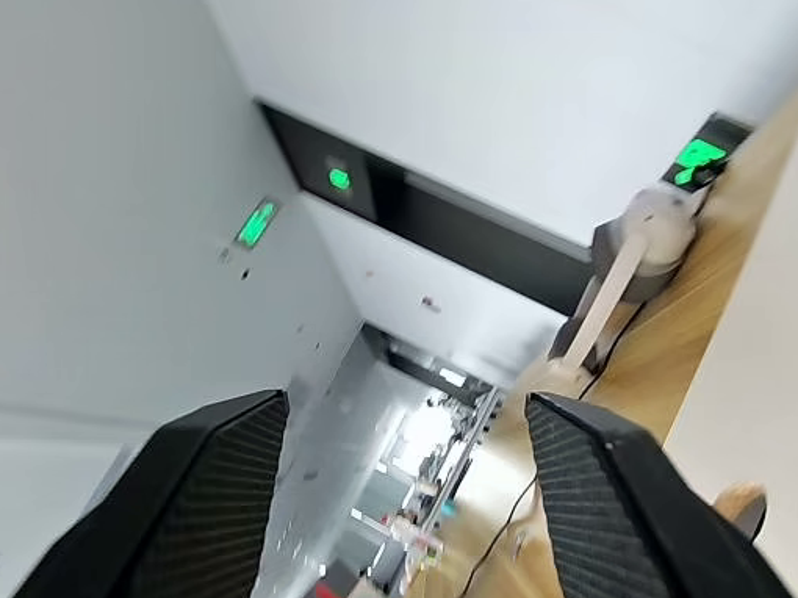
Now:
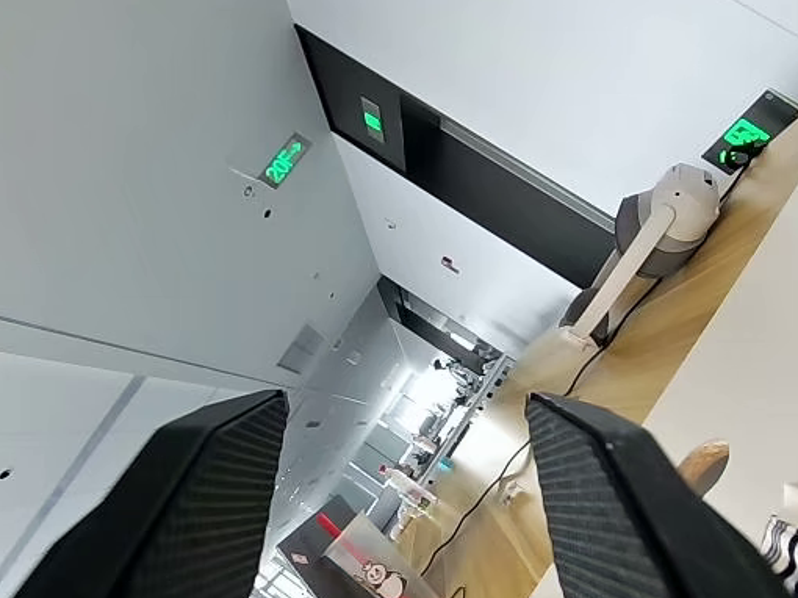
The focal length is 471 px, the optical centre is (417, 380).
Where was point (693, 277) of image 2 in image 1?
[678, 300]
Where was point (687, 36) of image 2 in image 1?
[634, 69]
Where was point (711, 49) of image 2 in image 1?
[658, 78]
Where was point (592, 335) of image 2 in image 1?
[583, 365]
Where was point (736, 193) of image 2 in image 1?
[706, 212]
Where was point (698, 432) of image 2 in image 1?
[720, 471]
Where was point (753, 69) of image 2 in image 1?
[696, 94]
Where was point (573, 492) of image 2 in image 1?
on the gripper
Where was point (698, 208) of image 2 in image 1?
[672, 230]
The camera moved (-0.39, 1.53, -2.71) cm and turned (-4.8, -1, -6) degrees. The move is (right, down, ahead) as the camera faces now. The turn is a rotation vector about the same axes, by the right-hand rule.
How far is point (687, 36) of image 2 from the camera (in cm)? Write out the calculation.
Match in image 1: (634, 69)
Lens distortion: small
Without the rotation = (634, 69) rotated by (4.8, 1, 6) degrees = (693, 33)
Disparity in x = 693 − 687 = 6 px, too small to triangulate
Depth by eye ≈ 113.3 cm
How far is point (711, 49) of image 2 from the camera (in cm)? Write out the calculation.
Match in image 1: (658, 78)
Lens distortion: small
Without the rotation = (658, 78) rotated by (4.8, 1, 6) degrees = (718, 46)
Disparity in x = 718 − 711 = 7 px, too small to triangulate
Depth by eye ≈ 112.3 cm
